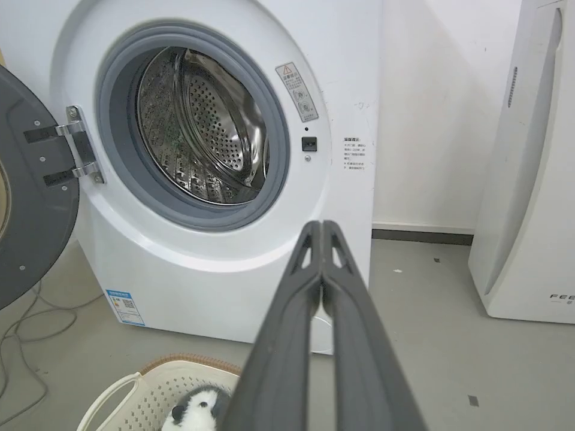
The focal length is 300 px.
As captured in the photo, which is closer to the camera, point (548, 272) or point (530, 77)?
point (530, 77)

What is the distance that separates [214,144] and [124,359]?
60.5cm

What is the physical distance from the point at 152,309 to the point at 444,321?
0.70m

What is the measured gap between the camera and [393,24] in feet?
2.36

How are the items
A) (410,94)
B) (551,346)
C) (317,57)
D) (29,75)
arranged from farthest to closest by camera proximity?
(410,94), (551,346), (29,75), (317,57)

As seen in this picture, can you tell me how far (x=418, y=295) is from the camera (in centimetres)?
77.9

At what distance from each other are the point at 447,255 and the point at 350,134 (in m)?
0.72

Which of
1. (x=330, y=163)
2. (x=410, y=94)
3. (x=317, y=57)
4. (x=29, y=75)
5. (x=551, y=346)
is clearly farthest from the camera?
(x=410, y=94)

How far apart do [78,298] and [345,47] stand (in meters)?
1.01

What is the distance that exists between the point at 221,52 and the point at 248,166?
0.50m

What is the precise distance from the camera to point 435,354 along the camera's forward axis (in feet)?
2.04

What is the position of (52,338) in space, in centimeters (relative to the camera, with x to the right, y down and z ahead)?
(-60.0, 31.5, 79.4)

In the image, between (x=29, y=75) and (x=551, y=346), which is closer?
(x=29, y=75)

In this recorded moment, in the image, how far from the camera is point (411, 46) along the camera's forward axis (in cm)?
73.1

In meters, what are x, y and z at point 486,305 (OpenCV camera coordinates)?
(0.489, 0.222, 0.673)

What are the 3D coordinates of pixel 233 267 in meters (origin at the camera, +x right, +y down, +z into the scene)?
(-0.100, 0.099, 0.575)

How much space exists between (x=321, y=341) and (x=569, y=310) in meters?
0.57

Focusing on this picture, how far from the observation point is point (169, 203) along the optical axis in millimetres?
581

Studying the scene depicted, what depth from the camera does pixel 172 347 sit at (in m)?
0.71

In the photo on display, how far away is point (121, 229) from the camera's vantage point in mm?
607

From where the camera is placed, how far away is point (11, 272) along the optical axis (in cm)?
51.7

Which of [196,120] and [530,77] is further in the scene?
[196,120]

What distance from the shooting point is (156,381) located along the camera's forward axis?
1.686 feet
